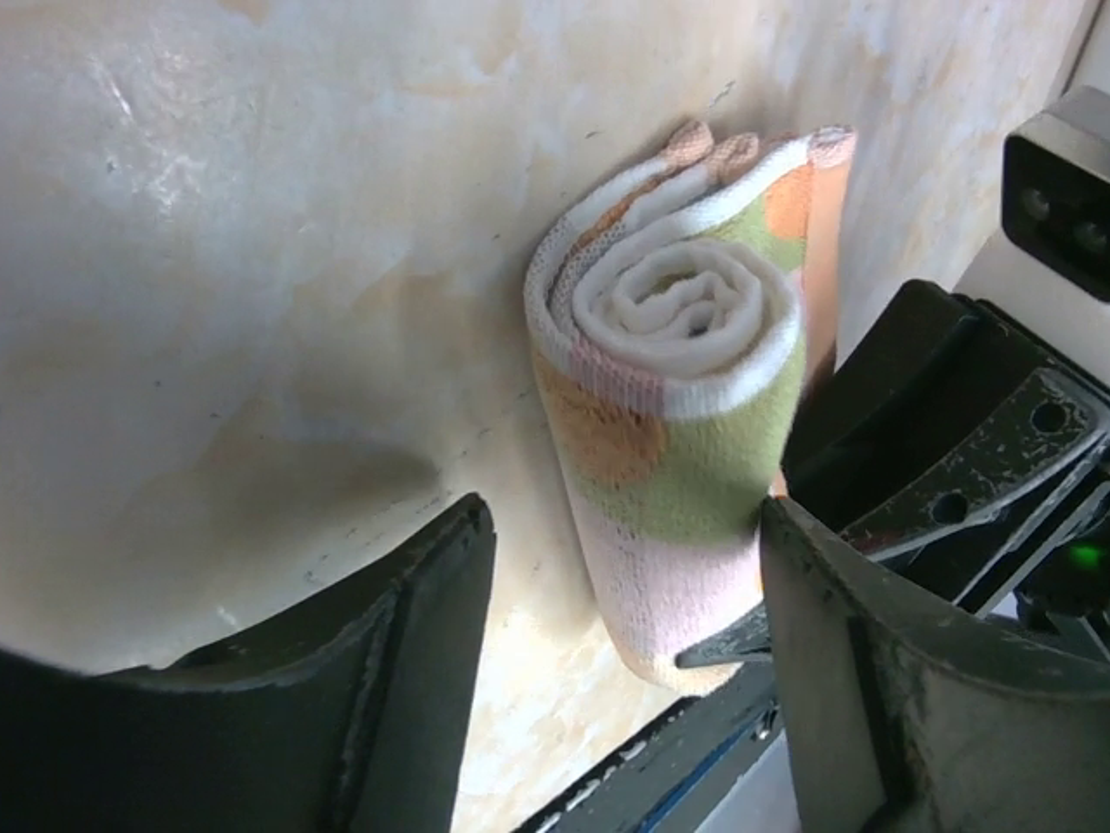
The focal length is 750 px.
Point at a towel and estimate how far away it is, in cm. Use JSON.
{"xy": [680, 261], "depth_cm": 14.8}
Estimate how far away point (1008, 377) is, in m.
0.20
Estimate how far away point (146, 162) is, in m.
0.09
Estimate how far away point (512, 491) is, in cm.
16.9
